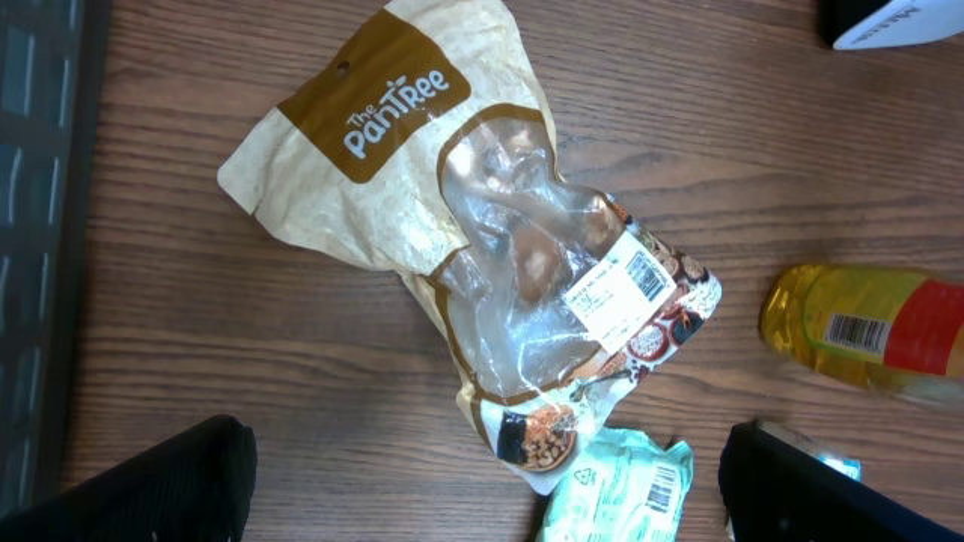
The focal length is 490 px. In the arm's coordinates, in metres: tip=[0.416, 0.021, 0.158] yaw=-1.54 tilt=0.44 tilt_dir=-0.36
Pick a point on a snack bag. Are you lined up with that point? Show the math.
Snack bag: pixel (389, 172)
Going straight down, the gripper lands at: (426, 319)
Gap right in the picture ≈ -0.018 m
Gap up in the picture ≈ 0.069 m
Picture right, in the arm's axes = (cos(yaw), sin(yaw)) = (cos(-1.54), sin(-1.54)) = (0.031, -1.000)
Picture up, in the arm's axes = (-sin(yaw), cos(yaw)) = (1.000, 0.031)
Move = gap right × picture right + gap up × picture up = -0.018 × (0.031, -1.000) + 0.069 × (1.000, 0.031) = (0.068, 0.020) m
New position = tip + move = (0.416, 0.021) + (0.068, 0.020) = (0.484, 0.041) m
Length of the move = √(0.068² + 0.020²) = 0.071 m
Lined up (within 0.02 m)? 0.071 ≥ 0.02, so no
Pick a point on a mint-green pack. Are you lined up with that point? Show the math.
Mint-green pack: pixel (624, 487)
Going straight down, the gripper lands at: (426, 319)
Gap right in the picture ≈ 0.103 m
Gap up in the picture ≈ -0.089 m
Picture right, in the arm's axes = (cos(yaw), sin(yaw)) = (cos(-1.54), sin(-1.54)) = (0.031, -1.000)
Picture up, in the arm's axes = (-sin(yaw), cos(yaw)) = (1.000, 0.031)
Move = gap right × picture right + gap up × picture up = 0.103 × (0.031, -1.000) + (-0.089) × (1.000, 0.031) = (-0.086, -0.106) m
New position = tip + move = (0.416, 0.021) + (-0.086, -0.106) = (0.330, -0.085) m
Length of the move = √((-0.086)² + (-0.106)²) = 0.136 m
Lined up (within 0.02 m)? 0.136 ≥ 0.02, so no
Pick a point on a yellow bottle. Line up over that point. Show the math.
Yellow bottle: pixel (865, 322)
Going straight down, the gripper lands at: (426, 319)
Gap right in the picture ≈ 0.201 m
Gap up in the picture ≈ 0.004 m
Picture right, in the arm's axes = (cos(yaw), sin(yaw)) = (cos(-1.54), sin(-1.54)) = (0.031, -1.000)
Picture up, in the arm's axes = (-sin(yaw), cos(yaw)) = (1.000, 0.031)
Move = gap right × picture right + gap up × picture up = 0.201 × (0.031, -1.000) + 0.004 × (1.000, 0.031) = (0.010, -0.201) m
New position = tip + move = (0.416, 0.021) + (0.010, -0.201) = (0.426, -0.180) m
Length of the move = √(0.010² + (-0.201)²) = 0.201 m
Lined up before moving (within 0.02 m)? 0.201 ≥ 0.02, so no
